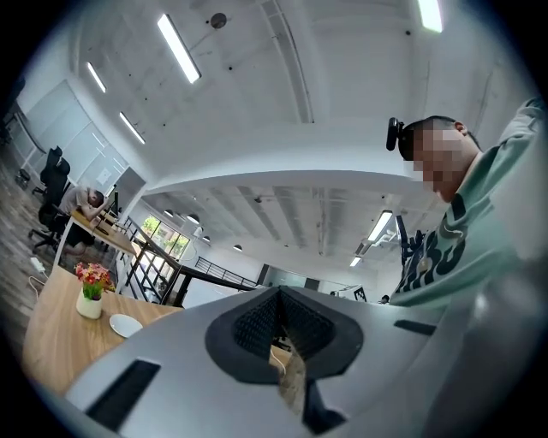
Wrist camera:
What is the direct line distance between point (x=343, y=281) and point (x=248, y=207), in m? ~5.506 meters
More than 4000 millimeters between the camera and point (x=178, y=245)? yes
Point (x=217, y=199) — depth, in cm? ~525.7 centimeters
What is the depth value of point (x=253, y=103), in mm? ~1837 millimeters
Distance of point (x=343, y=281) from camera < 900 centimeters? yes
